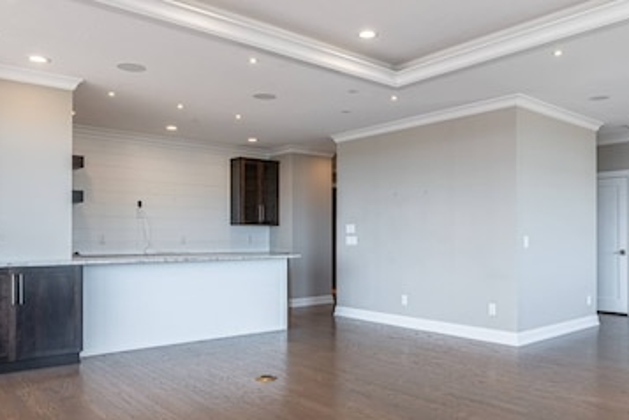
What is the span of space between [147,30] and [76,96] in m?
2.33

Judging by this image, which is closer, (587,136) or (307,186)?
(587,136)

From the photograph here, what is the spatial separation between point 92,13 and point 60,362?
3059mm

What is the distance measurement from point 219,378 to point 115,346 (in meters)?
1.53

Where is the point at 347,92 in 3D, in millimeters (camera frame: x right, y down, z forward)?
(350, -1194, 5592)

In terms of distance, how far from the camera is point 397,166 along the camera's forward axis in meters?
7.11

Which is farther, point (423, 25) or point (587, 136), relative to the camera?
point (587, 136)

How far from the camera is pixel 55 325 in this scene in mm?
4888

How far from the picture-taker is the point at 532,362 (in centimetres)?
494

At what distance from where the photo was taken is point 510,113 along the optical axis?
19.2ft

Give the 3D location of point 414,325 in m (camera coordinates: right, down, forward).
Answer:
(1.29, 1.48, 6.77)

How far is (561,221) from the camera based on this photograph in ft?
21.0

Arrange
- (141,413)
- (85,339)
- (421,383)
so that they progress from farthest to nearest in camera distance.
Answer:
1. (85,339)
2. (421,383)
3. (141,413)

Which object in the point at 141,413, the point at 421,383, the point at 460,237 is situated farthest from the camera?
the point at 460,237

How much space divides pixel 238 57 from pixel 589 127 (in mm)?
4834

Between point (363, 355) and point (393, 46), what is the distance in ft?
9.50

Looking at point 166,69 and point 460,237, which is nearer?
point 166,69

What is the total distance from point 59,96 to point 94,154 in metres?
2.65

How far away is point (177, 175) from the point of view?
8.66 meters

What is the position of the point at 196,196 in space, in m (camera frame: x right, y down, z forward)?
(-1.91, -0.20, 8.86)

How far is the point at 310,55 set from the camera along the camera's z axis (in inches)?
179

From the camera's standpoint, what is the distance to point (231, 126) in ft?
24.5

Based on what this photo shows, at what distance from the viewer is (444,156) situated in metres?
6.54
